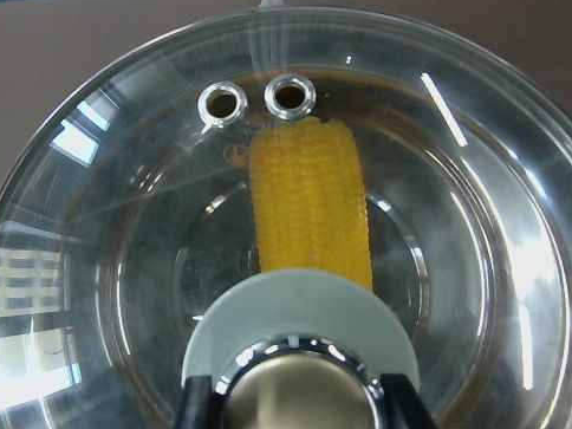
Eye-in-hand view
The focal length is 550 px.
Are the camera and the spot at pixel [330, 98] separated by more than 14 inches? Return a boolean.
False

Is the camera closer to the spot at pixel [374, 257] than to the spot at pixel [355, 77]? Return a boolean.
False

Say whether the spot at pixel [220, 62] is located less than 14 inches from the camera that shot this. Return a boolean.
True

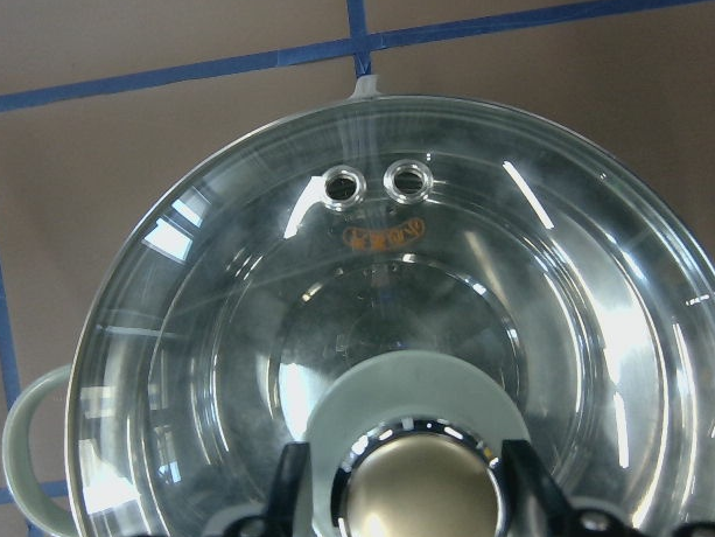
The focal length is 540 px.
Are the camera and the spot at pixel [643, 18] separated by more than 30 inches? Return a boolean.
False

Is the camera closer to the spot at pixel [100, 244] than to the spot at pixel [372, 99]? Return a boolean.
False

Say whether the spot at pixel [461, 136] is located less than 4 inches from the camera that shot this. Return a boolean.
False

